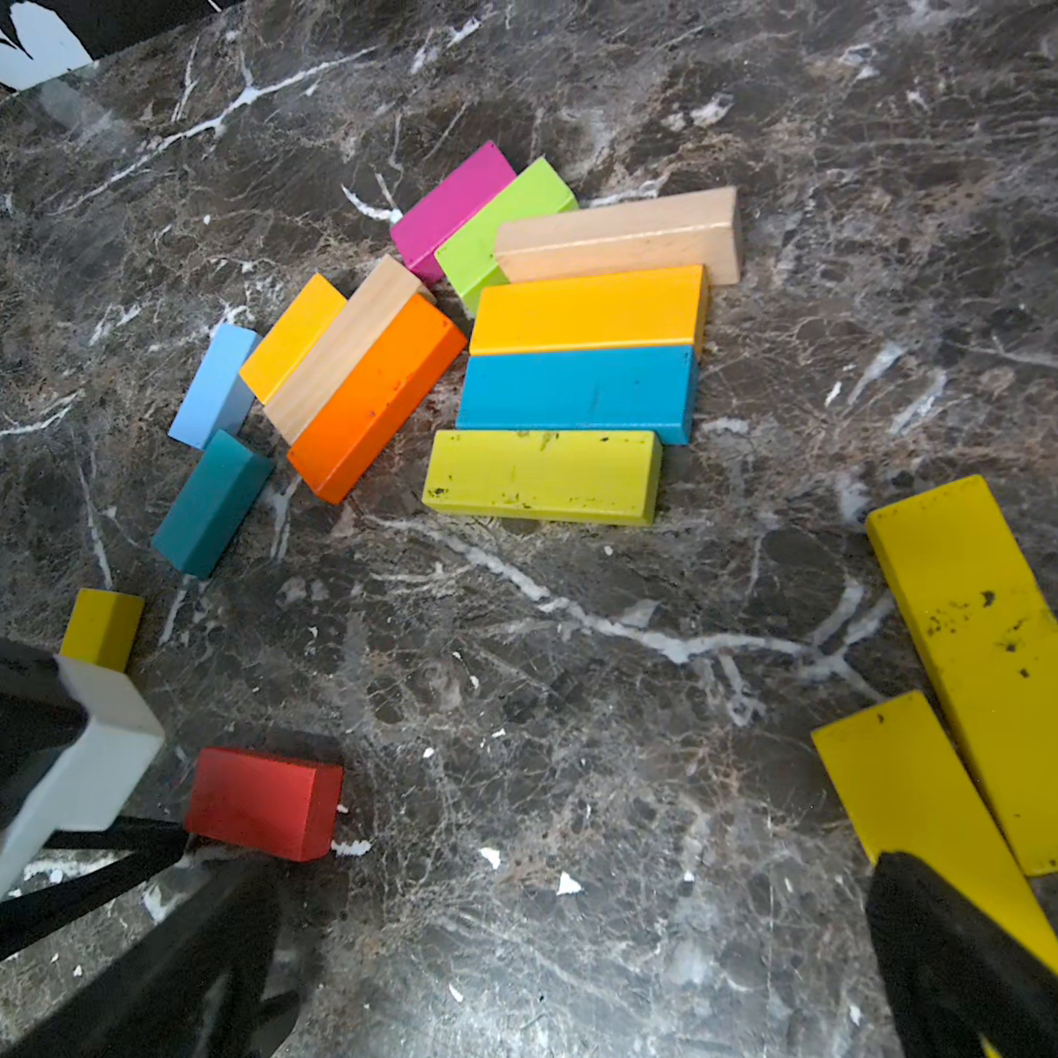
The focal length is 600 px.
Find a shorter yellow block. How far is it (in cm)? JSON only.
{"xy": [107, 614], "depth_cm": 27.9}
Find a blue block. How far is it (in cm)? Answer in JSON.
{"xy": [594, 387], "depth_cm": 21.4}
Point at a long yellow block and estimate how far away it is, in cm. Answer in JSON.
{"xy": [1029, 725], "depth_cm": 14.6}
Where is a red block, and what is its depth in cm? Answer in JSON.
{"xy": [265, 802], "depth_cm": 22.0}
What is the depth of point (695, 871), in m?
0.177
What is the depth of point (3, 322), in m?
0.417
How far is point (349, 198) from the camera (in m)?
0.315
